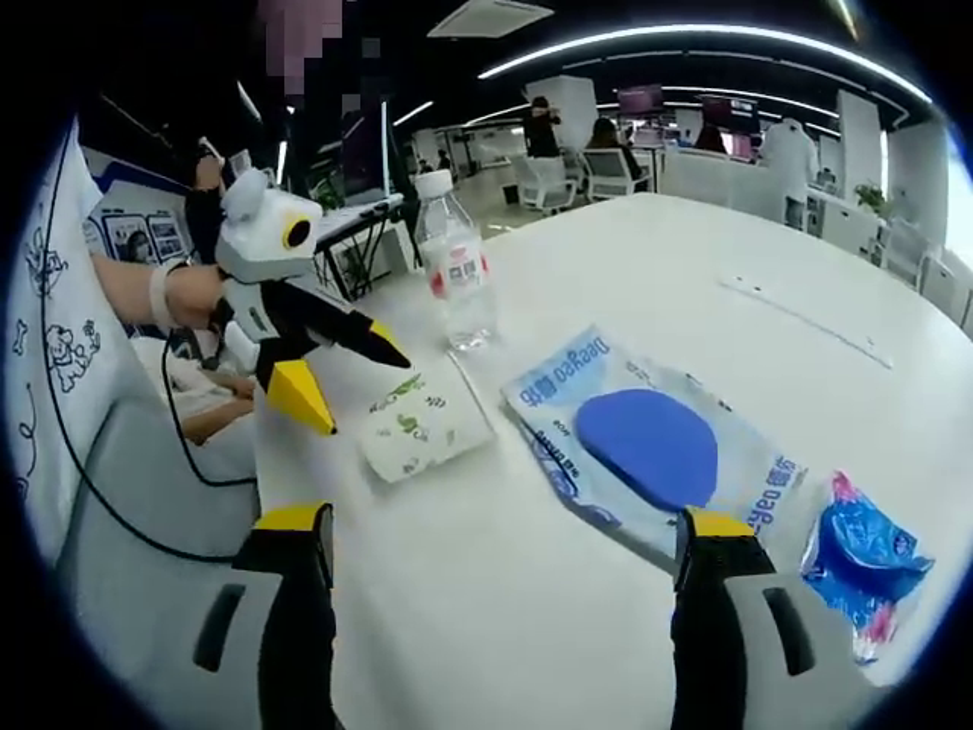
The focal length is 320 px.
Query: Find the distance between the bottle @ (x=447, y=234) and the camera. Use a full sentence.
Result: From the viewpoint of this photo, the bottle @ (x=447, y=234) is 25.0 centimetres away.
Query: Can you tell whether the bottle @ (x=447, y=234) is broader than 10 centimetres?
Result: No
